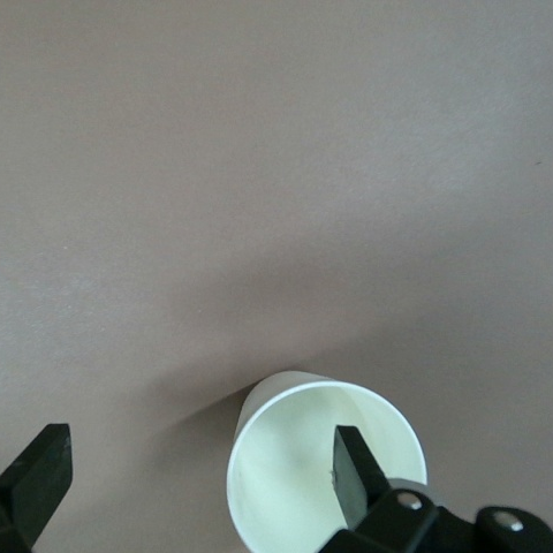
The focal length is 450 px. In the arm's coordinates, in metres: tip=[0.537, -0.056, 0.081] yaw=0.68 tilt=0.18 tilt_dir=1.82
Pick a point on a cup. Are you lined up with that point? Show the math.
Cup: pixel (300, 494)
Where the gripper would land: (201, 404)
Offset right in the picture ≈ 0.052 m
Offset up in the picture ≈ -0.047 m
Picture right, in the arm's axes = (cos(yaw), sin(yaw)) = (cos(0.68), sin(0.68)) = (0.778, 0.629)
Picture up, in the arm's axes = (-sin(yaw), cos(yaw)) = (-0.629, 0.778)
Move = offset right × picture right + offset up × picture up = 0.052 × (0.778, 0.629) + (-0.047) × (-0.629, 0.778) = (0.070, -0.004) m
Goal = tip + move = (0.537, -0.056) + (0.070, -0.004) = (0.607, -0.060) m
Distance to move = √(0.070² + (-0.004)²) = 0.070 m
Lined up (within 0.02 m)? 0.070 ≥ 0.02, so no
